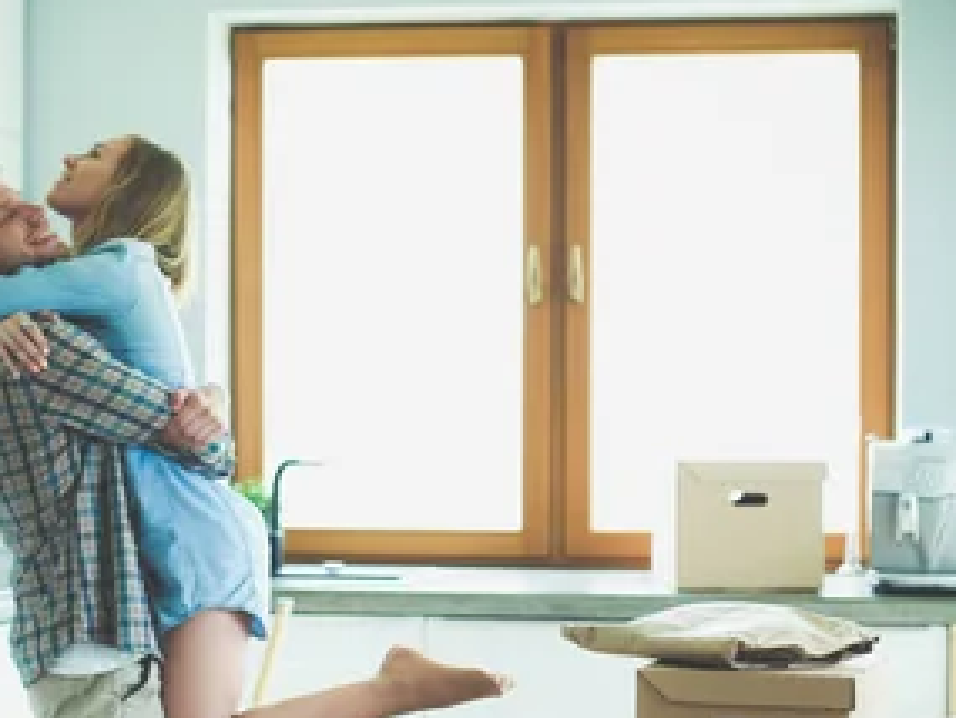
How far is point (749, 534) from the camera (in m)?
5.01
